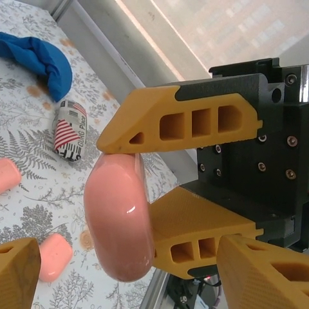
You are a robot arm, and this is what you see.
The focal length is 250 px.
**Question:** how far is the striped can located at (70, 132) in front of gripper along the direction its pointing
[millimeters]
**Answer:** About 373 millimeters.

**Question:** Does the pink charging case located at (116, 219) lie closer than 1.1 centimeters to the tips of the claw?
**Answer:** No.

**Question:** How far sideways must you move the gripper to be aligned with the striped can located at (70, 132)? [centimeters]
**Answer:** Probably 10.6 centimeters to the left.

